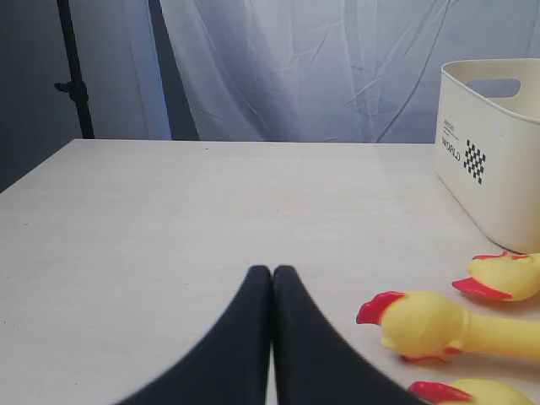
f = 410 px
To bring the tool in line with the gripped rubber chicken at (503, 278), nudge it right.
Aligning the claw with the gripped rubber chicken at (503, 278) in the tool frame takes 19.3 centimetres to the right and 12.4 centimetres down.
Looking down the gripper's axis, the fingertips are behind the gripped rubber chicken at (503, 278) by 19.8 centimetres.
